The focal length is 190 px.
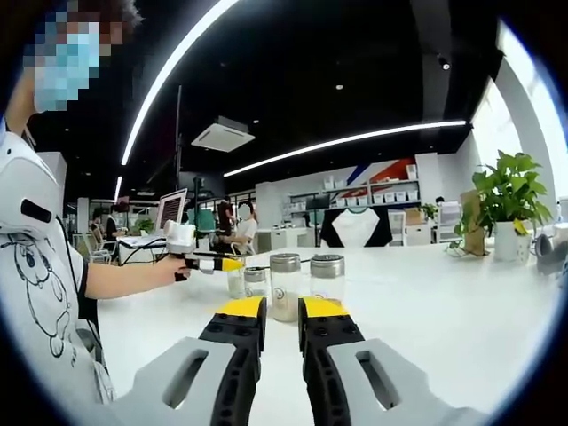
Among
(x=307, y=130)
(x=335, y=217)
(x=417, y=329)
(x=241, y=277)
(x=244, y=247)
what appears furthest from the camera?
(x=307, y=130)

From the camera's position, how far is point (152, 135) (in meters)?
2.858

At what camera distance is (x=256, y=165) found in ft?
15.987

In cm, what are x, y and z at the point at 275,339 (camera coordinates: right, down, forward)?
(-1.0, 19.6, 24.3)

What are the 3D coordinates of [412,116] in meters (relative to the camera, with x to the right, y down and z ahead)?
(2.684, -1.983, 2.792)

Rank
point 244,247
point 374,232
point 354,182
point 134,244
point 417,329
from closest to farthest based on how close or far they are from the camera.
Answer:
point 417,329
point 134,244
point 374,232
point 244,247
point 354,182

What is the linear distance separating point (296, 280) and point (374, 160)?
17.751 ft

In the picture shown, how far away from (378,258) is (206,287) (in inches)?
26.68

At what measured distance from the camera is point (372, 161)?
4.791 m

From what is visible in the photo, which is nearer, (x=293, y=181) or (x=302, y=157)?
(x=302, y=157)

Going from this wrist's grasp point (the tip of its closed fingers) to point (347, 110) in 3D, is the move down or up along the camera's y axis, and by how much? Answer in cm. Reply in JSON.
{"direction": "up", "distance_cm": 194.4}

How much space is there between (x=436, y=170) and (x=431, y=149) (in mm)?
628

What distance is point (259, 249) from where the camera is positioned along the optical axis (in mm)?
4011

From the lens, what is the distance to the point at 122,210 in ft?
10.131

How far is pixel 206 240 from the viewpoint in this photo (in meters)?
2.317

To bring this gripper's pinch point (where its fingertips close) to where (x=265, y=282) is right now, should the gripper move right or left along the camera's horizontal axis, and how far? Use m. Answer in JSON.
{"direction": "left", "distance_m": 0.044}

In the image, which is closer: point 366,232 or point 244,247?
point 366,232

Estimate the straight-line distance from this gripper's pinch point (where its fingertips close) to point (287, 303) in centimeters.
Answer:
19.9

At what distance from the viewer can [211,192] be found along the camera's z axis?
2.179 m

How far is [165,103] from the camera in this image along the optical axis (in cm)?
215.2

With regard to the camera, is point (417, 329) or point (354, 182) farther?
point (354, 182)

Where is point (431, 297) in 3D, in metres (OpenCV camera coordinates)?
(0.318, 0.180, 0.271)

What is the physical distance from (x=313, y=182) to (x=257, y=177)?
67.07 inches

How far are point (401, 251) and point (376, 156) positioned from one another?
487.1 cm

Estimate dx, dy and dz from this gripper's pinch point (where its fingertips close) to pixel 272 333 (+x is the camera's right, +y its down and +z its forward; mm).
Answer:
(-26, 141, 133)

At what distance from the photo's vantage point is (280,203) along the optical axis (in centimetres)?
570.4

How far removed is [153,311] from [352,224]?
3.812 feet
